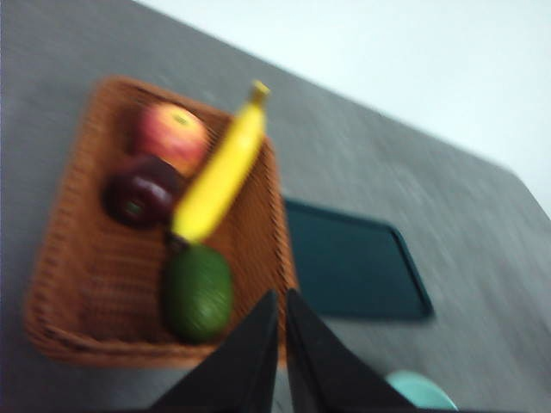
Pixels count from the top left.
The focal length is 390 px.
> Camera distance of the red apple @ (x=170, y=136)? No need to be exact.
36 centimeters
> Where along the depth axis is the avocado @ (x=198, y=292), counting from the camera? No need to be exact.
30 centimeters
> Can you see whether the banana @ (x=219, y=168) or the dark purple fruit @ (x=140, y=191) is farther from the camera?
the banana
> How far is it from the dark purple fruit @ (x=140, y=191) over to point (x=3, y=208)? No need to be exact.
11 centimeters
> Which is farther away in this picture, point (x=311, y=60) or point (x=294, y=224)?
point (x=311, y=60)
